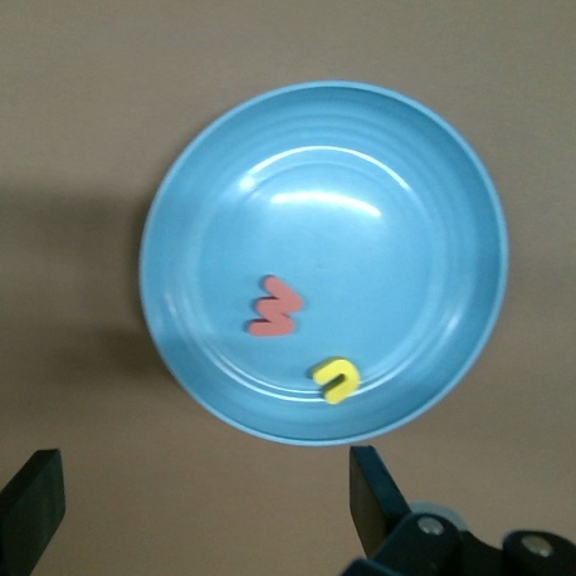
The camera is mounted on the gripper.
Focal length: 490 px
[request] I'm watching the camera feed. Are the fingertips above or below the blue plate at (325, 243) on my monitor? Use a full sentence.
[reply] In the shot, the fingertips are below the blue plate at (325, 243).
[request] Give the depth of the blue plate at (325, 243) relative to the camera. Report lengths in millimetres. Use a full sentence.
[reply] The camera is separated from the blue plate at (325, 243) by 273 mm.
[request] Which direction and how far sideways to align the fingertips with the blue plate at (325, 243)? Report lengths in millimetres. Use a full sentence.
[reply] With respect to the gripper tips, the lateral displacement of the blue plate at (325, 243) is 60 mm to the right.
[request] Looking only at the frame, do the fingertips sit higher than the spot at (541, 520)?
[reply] Yes.
